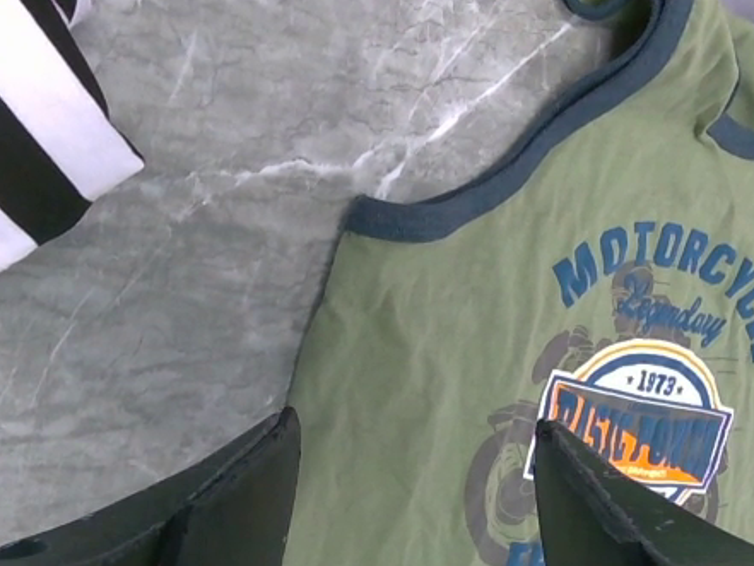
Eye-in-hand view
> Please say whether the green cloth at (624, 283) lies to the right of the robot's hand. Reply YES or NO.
YES.
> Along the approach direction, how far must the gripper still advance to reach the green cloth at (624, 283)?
20.2 centimeters more.
